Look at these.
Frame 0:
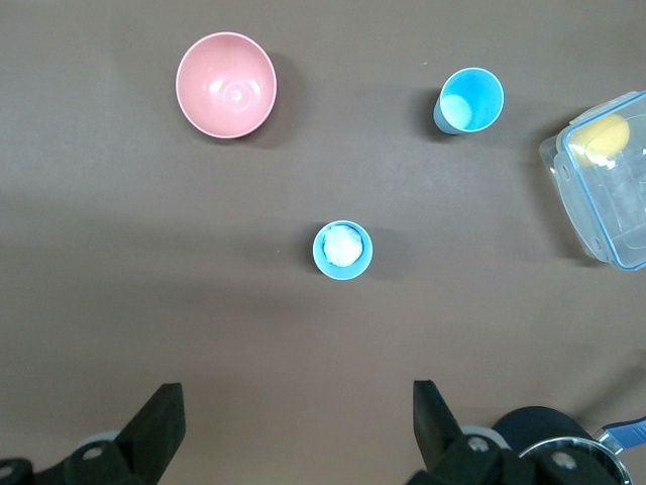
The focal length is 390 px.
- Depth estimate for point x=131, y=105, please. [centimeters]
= 56.9
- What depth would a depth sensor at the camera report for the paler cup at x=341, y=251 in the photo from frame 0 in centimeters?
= 56.0
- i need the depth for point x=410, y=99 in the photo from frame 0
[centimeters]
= 55.0
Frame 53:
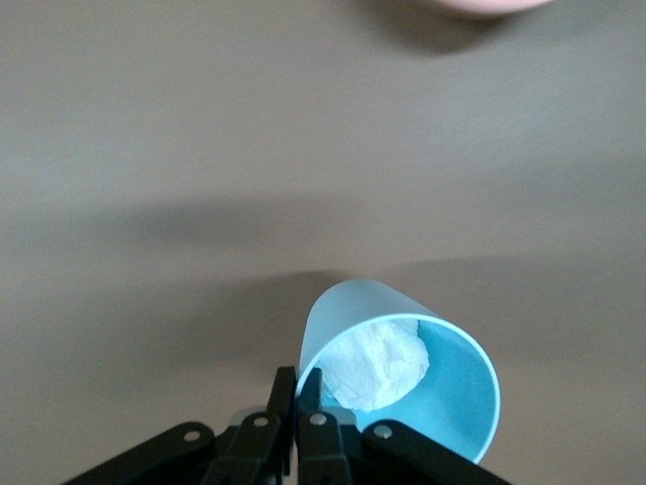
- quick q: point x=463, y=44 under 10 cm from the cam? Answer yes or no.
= No.
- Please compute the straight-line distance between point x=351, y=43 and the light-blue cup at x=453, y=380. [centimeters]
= 19.6
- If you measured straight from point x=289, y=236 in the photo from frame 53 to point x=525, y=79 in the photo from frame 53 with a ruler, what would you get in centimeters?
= 17.6
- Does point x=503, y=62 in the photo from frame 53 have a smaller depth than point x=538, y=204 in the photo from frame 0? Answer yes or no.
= Yes.
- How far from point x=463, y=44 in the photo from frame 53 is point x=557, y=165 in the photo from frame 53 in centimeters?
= 9.5
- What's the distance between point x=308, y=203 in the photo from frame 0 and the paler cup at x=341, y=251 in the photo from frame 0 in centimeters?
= 8.6
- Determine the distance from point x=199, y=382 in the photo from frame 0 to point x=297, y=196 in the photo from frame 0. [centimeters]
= 33.1
